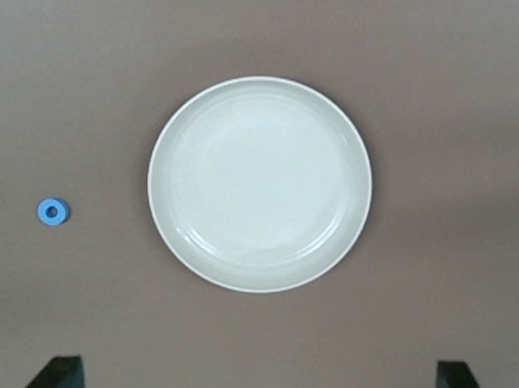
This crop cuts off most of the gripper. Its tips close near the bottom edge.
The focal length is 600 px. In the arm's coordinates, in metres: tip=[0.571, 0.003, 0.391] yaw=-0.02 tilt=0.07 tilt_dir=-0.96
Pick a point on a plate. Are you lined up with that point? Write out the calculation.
Plate: at (258, 188)
Where the gripper would land: (271, 148)
Error right in the picture ≈ -0.012 m
Error up in the picture ≈ -0.037 m
Picture right, in the arm's axes = (cos(yaw), sin(yaw)) = (cos(-0.02), sin(-0.02)) = (1.000, -0.020)
Picture up, in the arm's axes = (-sin(yaw), cos(yaw)) = (0.020, 1.000)
Move = error right * picture right + error up * picture up = -0.012 * (1.000, -0.020) + (-0.037) * (0.020, 1.000) = (-0.013, -0.037) m
Target = tip + move = (0.571, 0.003) + (-0.013, -0.037) = (0.558, -0.034) m
Length of the move = sqrt((-0.013)^2 + (-0.037)^2) = 0.039 m
Lined up (within 0.02 m)? 0.039 >= 0.02, so no
